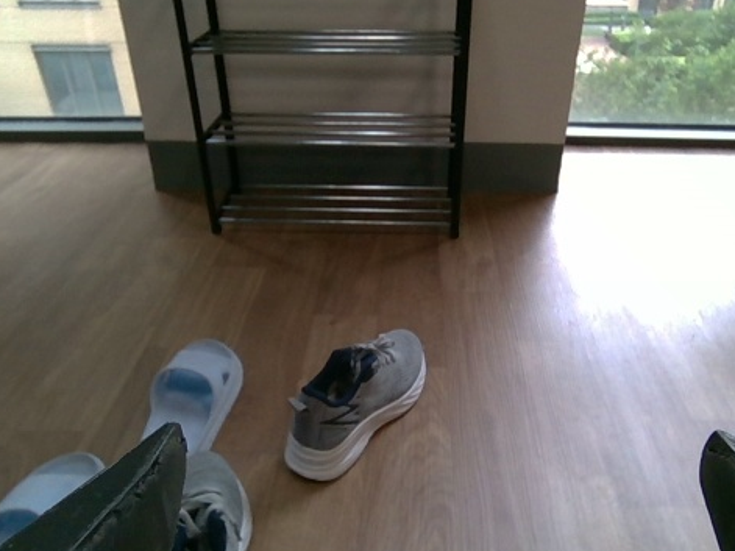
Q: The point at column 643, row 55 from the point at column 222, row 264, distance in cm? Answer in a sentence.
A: Going straight from the point at column 643, row 55 to the point at column 222, row 264 covers 131.1 cm.
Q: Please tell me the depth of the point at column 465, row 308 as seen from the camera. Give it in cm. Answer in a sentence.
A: The depth of the point at column 465, row 308 is 101.4 cm.
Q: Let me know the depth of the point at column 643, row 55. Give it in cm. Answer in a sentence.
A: Along the camera's viewing axis, the point at column 643, row 55 is 170.8 cm out.
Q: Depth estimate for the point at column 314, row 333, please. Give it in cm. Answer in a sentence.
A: The distance between the camera and the point at column 314, row 333 comes out to 95.7 cm.
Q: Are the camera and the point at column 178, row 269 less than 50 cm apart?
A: Nope.
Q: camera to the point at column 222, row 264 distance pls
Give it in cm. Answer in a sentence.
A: The point at column 222, row 264 has a depth from the camera of 114.4 cm.
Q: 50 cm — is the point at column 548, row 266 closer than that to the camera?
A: Nope.
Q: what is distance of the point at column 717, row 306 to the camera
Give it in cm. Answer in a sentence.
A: The point at column 717, row 306 is at a depth of 101.3 cm.
